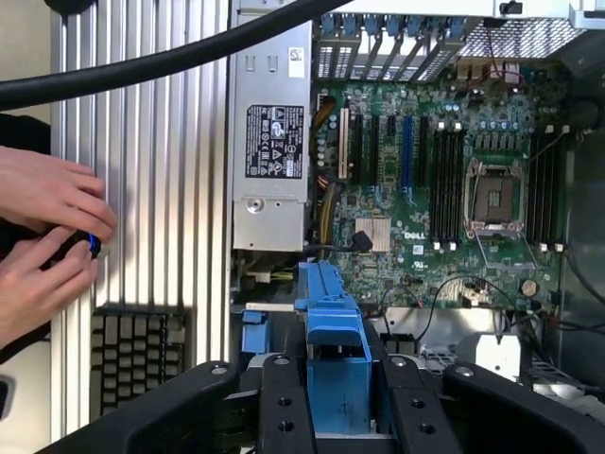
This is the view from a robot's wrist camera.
(1) The point at [391, 384] is it farther from camera than the motherboard located at [444, 189]?
[A] No
[B] Yes
Solution: [A]
(2) How far away does the point at [294, 108] sit from the point where this was shot?
[A] 595 mm
[B] 180 mm
[C] 328 mm
[D] 1082 mm
Solution: [C]
(3) Can you tell how far the point at [321, 318] is from the camera?
[A] 31 mm
[B] 123 mm
[C] 62 mm
[D] 245 mm
Solution: [B]
(4) What's the extra depth of the point at [319, 247] beyond the point at [293, 183]?
[A] 108 mm
[B] 66 mm
[C] 40 mm
[D] 176 mm
Solution: [B]
(5) How far away does the point at [511, 339] sit from the point where this was shot?
[A] 401 mm
[B] 647 mm
Solution: [A]
(6) From the camera, how far is the point at [467, 429]?
[A] 290 mm
[B] 170 mm
[C] 494 mm
[D] 100 mm
Solution: [D]
(7) Can you estimate how far the motherboard located at [444, 189] is from the point at [319, 247]?
[A] 394 mm
[B] 96 mm
[C] 194 mm
[D] 799 mm
Solution: [C]
